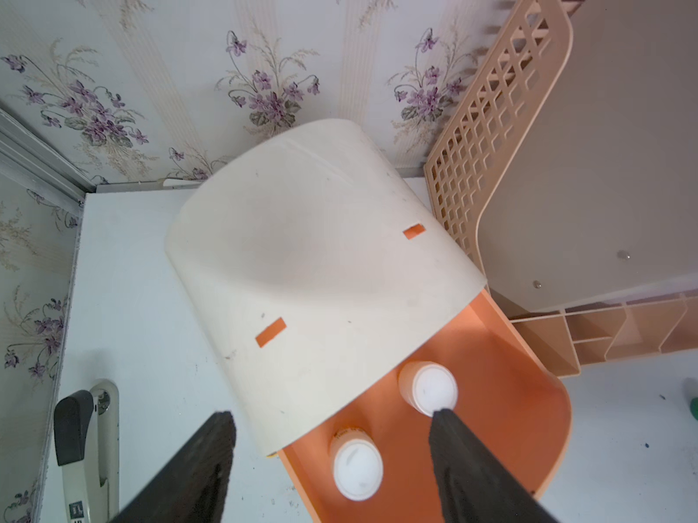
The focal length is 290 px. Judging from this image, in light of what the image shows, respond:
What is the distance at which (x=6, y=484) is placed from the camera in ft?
1.093

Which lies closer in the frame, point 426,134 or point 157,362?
point 157,362

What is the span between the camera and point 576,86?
286 millimetres

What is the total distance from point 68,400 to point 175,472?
373 millimetres

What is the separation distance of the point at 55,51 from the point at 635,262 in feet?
1.907

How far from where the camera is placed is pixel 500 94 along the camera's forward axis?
328 millimetres

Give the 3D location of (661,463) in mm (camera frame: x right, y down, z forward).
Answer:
(418, 254, 420)

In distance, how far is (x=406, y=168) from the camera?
525 millimetres

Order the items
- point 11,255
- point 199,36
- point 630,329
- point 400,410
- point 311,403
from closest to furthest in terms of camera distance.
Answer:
point 311,403
point 400,410
point 199,36
point 11,255
point 630,329

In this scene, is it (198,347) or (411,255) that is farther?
(198,347)

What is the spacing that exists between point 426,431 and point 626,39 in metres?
0.335

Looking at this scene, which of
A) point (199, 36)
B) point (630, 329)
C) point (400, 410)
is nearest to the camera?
point (400, 410)

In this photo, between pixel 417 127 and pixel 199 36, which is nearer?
pixel 199 36

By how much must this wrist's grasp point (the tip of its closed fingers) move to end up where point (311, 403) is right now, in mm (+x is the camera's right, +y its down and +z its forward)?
(-17, 26, 72)

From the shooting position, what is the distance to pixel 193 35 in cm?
29.1

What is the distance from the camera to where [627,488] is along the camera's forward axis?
40.6 centimetres

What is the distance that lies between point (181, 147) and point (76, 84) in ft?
0.406

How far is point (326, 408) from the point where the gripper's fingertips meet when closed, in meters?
0.075

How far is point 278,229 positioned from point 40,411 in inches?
18.59

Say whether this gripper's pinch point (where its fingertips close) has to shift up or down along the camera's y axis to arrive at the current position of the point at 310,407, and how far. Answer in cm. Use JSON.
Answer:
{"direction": "down", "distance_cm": 2.9}

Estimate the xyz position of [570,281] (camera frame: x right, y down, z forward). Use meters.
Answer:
(0.224, 0.019, 0.312)

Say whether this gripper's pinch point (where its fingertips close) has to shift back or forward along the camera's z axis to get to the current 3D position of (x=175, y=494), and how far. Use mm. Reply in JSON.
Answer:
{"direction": "back", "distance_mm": 34}

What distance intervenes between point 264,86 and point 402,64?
16.8cm

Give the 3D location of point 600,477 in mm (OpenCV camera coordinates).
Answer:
(328, 265, 406)

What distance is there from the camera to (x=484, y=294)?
23.6cm

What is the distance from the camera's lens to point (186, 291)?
0.714 ft

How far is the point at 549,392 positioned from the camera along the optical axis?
0.224 metres
